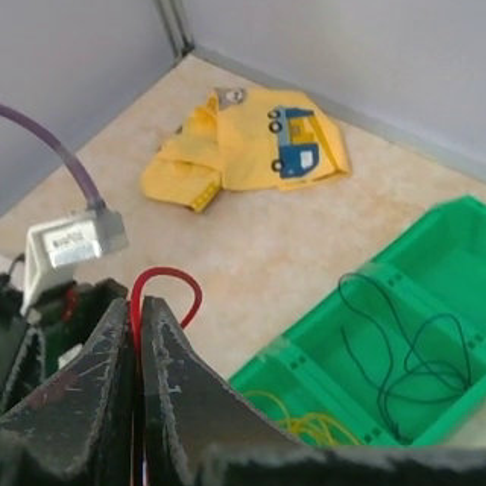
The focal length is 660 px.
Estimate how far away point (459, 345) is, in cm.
56.3
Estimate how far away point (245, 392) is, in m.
0.640
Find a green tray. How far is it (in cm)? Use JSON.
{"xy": [468, 293], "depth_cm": 66.6}
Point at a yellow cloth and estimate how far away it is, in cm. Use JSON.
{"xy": [254, 142], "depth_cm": 84.9}
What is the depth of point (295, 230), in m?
0.780
